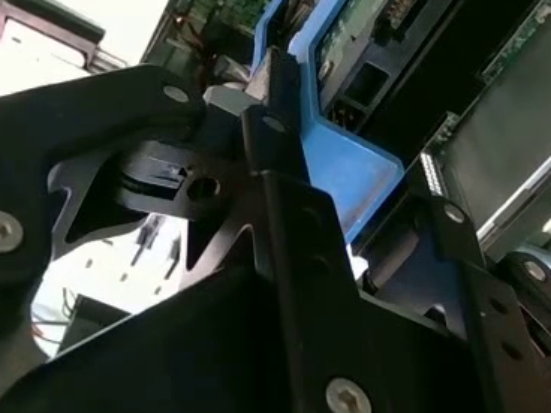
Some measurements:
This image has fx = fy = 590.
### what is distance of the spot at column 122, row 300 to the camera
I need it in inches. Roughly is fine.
It's 27 inches away.

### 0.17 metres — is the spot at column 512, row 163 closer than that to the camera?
No

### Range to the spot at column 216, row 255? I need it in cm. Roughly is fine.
I'd say 10 centimetres.

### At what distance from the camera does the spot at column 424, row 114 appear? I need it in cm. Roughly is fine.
I'd say 14 centimetres.

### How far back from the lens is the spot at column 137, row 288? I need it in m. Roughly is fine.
Around 0.66 metres.

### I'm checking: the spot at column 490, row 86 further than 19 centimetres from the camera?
Yes

